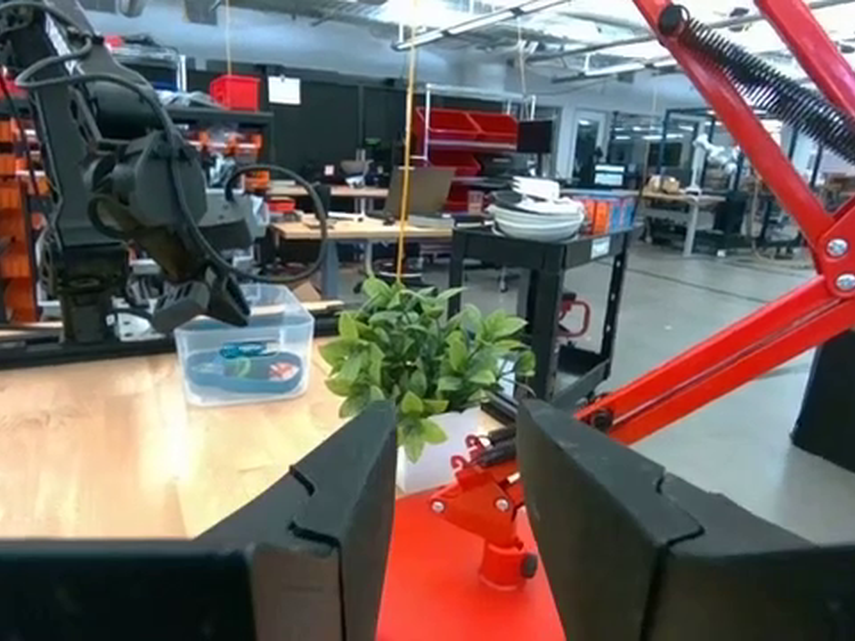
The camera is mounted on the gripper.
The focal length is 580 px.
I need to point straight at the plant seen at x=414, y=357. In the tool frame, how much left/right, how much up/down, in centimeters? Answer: 0.1 cm left / 10.9 cm down
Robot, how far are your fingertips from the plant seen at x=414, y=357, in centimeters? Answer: About 29.7 cm
